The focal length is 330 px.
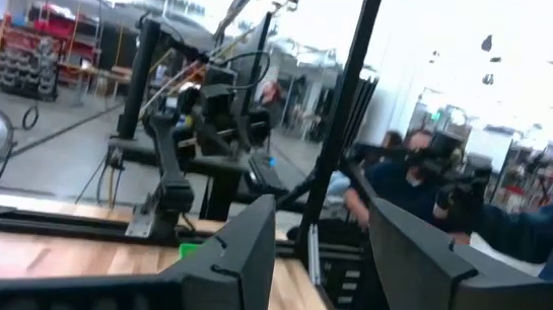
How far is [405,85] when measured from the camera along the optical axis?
150.88 inches

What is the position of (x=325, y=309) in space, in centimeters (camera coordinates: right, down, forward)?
(9.6, 30.4, 63.8)

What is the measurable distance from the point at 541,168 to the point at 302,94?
8.793ft

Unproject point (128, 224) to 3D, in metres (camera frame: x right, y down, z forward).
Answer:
(-0.319, 0.150, 0.728)

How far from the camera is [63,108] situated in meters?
3.670

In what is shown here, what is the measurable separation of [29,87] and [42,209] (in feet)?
11.854

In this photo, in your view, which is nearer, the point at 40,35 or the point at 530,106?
the point at 530,106

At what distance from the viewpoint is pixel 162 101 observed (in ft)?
2.666

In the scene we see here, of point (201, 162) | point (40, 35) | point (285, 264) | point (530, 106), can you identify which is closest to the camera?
point (285, 264)

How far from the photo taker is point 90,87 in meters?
3.745

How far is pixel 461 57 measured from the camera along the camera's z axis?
3.537 m

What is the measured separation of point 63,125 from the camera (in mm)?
3259

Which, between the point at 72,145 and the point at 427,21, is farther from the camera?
the point at 427,21

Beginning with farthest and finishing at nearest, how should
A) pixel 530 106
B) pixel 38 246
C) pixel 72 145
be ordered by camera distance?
pixel 530 106
pixel 72 145
pixel 38 246

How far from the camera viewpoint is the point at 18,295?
0.037 metres

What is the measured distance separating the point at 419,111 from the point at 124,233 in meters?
3.728

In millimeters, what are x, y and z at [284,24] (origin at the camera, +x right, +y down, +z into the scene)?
(101, -1559, 3916)

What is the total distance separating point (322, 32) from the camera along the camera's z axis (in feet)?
12.678

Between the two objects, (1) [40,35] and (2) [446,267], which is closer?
(2) [446,267]

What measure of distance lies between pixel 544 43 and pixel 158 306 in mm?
4281

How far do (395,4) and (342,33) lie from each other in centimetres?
72.3

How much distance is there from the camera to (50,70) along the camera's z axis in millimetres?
3584

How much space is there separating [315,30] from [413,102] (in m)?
1.451
